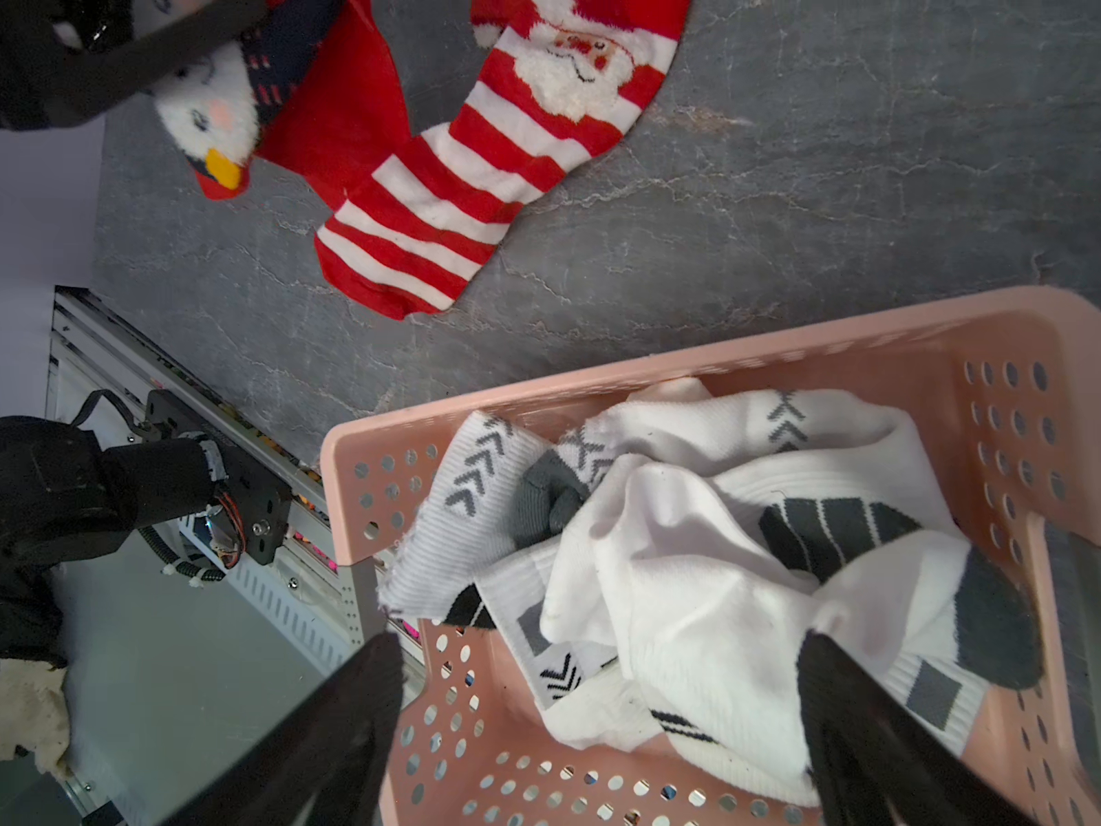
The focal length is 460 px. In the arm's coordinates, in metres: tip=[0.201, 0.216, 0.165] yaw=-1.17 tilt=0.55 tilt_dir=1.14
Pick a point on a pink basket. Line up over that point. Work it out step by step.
Pink basket: at (860, 336)
Spot straight below the gripper: (687, 527)
Error right in the picture ≈ 0.053 m
Error up in the picture ≈ 0.066 m
Picture right, in the arm's axes = (cos(yaw), sin(yaw)) = (cos(-1.17), sin(-1.17)) = (0.390, -0.921)
Picture up, in the arm's axes = (-sin(yaw), cos(yaw)) = (0.921, 0.390)
Move = error right · picture right + error up · picture up = 0.053 · (0.390, -0.921) + 0.066 · (0.921, 0.390) = (0.081, -0.023) m
Goal = tip + move = (0.201, 0.216) + (0.081, -0.023) = (0.282, 0.193) m
Length of the move = √(0.081² + (-0.023)²) = 0.084 m
Lined up to begin with (within 0.02 m)? 0.084 ≥ 0.02, so no
